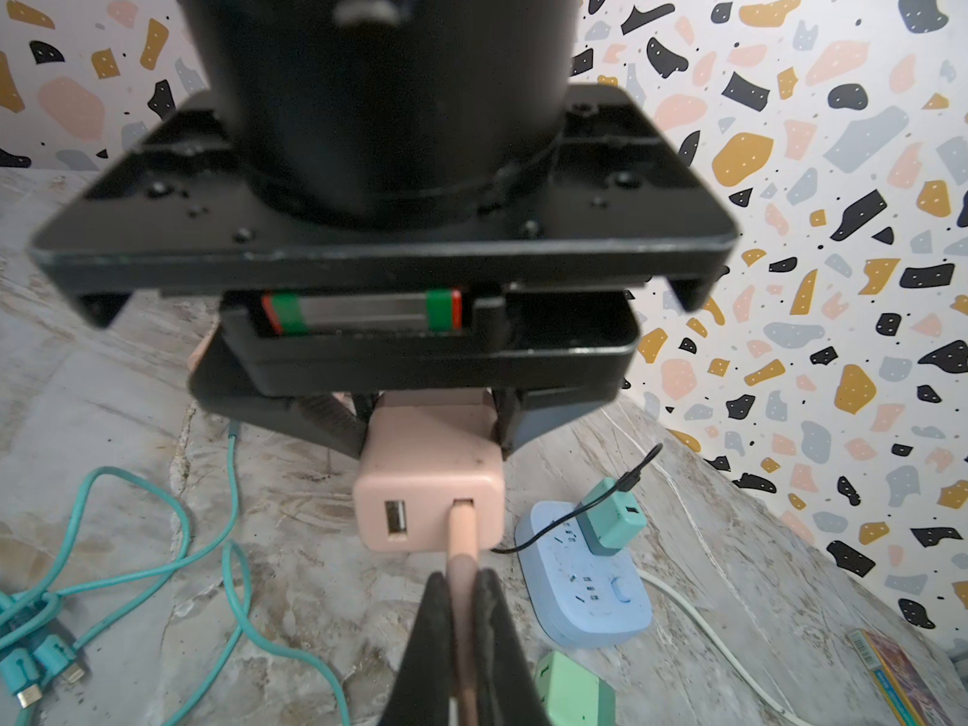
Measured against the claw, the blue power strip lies right.
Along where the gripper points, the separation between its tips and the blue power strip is 14 cm.
